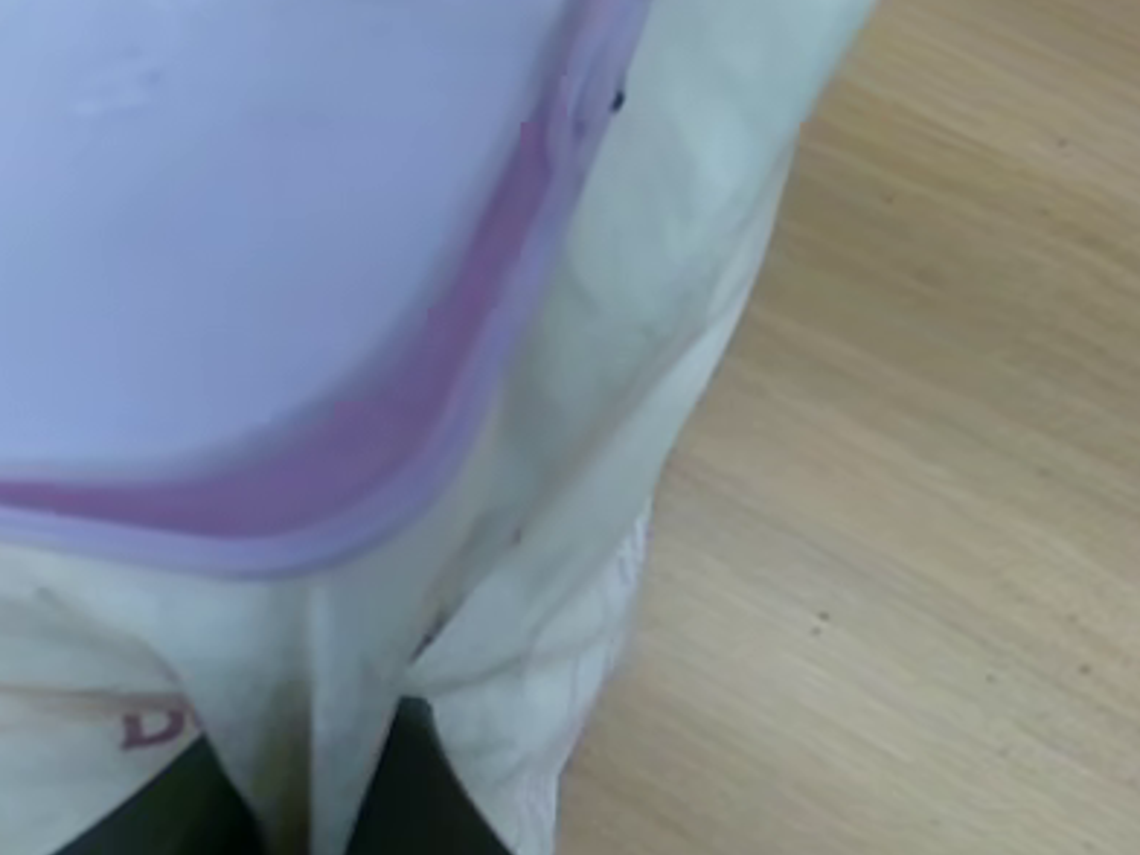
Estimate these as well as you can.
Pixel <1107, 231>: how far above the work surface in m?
It's 0.000 meters up.

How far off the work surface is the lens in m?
The camera is at 0.161 meters.

